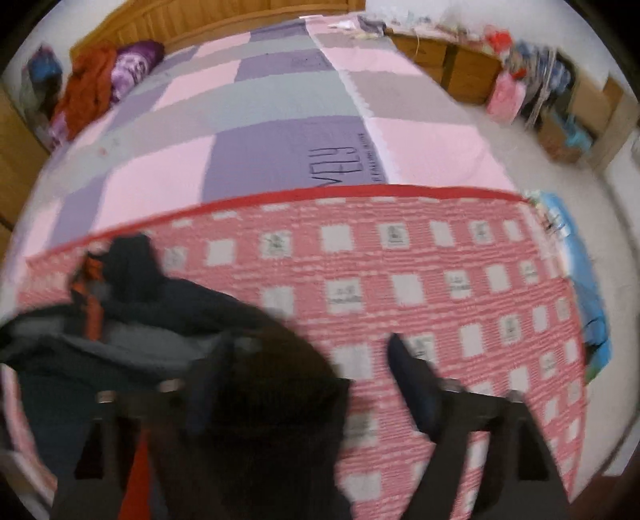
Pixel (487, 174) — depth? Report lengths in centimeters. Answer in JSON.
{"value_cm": 38.2}
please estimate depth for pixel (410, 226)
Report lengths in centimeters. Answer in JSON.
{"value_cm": 33.2}
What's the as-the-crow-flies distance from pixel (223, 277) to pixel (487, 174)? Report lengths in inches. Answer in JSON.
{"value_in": 20.6}
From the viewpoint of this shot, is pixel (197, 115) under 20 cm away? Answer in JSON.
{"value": false}
